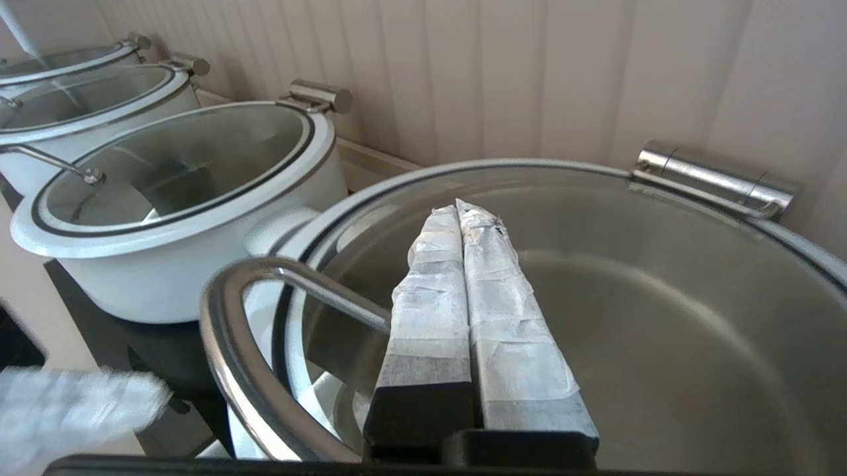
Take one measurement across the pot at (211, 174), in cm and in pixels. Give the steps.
True span ≈ 30.8 cm
Edges: (79, 284), (297, 103)
Span in pixels = √((297 - 79)² + (284 - 103)²) = 283 px
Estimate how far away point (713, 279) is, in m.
0.305
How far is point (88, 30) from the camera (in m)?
1.063
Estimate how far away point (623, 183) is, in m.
0.343
